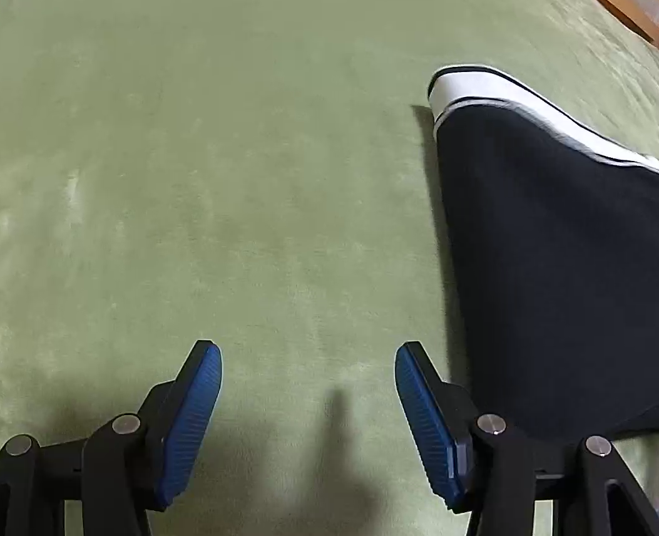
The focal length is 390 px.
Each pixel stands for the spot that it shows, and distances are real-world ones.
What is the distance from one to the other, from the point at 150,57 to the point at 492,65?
12.80 inches

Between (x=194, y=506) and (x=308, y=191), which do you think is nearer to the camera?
(x=194, y=506)

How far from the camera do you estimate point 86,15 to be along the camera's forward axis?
0.231 m

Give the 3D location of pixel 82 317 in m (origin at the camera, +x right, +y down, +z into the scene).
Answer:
(-0.110, 0.024, 0.147)

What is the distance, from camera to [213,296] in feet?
0.557

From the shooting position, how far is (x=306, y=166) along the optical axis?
21.3 centimetres

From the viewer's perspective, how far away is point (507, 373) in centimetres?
17.3

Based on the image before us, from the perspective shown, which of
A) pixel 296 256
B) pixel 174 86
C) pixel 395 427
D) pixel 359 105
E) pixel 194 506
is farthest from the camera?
pixel 359 105

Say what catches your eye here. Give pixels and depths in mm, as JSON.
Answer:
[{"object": "bed", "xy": [127, 168], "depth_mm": 185}]

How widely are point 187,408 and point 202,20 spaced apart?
0.298 meters

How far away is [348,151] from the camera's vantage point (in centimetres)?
22.6

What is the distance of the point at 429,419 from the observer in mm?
86

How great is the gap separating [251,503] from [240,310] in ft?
0.284

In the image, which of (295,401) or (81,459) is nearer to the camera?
(81,459)

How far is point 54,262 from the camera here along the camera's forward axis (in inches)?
6.03

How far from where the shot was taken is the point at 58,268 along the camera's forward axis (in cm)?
15.2

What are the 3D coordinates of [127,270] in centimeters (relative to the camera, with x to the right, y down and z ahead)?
(-9.4, 0.2, 16.3)

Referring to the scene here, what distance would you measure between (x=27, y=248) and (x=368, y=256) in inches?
7.06
